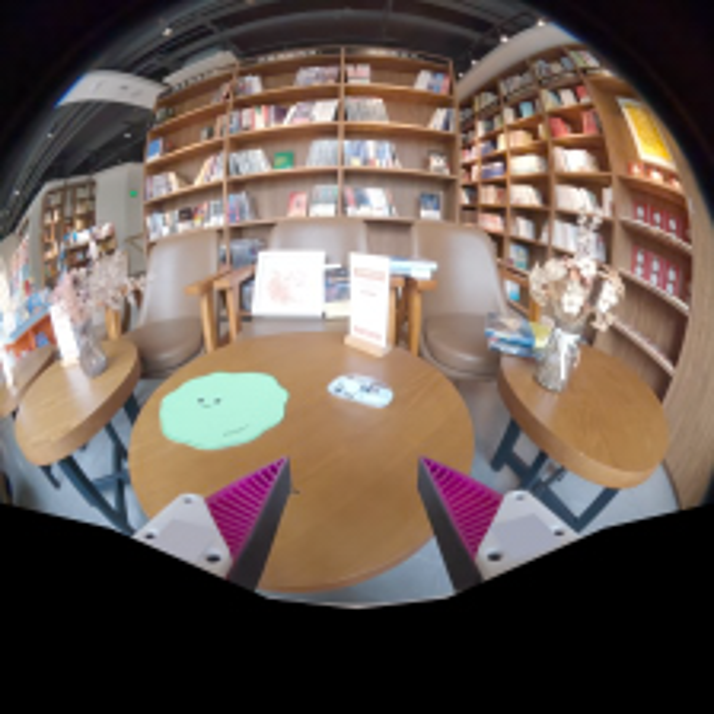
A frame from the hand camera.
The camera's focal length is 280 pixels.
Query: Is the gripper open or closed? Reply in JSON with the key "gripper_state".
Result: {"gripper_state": "open"}
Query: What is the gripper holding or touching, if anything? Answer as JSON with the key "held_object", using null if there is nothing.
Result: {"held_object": null}
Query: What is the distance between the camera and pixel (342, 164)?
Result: 164.9 centimeters.
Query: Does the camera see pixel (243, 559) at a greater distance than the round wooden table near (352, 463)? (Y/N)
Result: N.
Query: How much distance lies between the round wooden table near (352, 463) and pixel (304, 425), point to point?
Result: 10.6 centimeters.
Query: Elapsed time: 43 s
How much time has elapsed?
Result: 43 s
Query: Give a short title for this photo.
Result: Round tables in a bookshop
